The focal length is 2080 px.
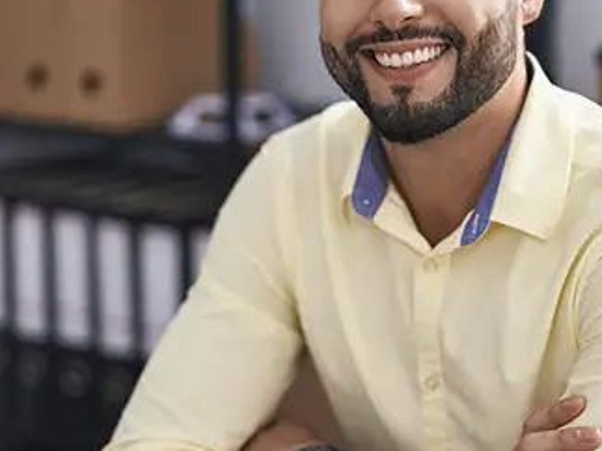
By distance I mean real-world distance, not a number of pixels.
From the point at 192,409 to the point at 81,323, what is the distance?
1.71m

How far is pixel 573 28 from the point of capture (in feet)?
10.9

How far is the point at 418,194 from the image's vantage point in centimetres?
191

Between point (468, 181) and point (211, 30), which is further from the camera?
point (211, 30)

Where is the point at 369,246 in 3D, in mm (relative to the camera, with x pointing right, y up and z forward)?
(64, -20, 1926)

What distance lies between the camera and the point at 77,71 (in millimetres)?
3544

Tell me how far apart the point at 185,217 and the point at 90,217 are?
0.65 feet

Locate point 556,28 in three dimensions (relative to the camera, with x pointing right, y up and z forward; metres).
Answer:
(0.39, 0.30, 3.19)

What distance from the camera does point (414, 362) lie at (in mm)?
1884

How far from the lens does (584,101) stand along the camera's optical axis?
191cm

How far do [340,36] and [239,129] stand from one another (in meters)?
1.55

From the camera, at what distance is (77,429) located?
12.0 feet

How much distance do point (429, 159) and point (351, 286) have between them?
0.14m

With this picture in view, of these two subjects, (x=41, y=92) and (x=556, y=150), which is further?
(x=41, y=92)

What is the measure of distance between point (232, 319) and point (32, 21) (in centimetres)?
175

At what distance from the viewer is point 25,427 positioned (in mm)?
3763

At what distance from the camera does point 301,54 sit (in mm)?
3688

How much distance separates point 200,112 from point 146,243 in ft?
0.79

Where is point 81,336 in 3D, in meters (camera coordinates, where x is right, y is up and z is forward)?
(-0.38, -0.19, 3.59)

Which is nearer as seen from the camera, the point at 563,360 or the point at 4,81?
the point at 563,360

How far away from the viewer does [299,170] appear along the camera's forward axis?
200 cm
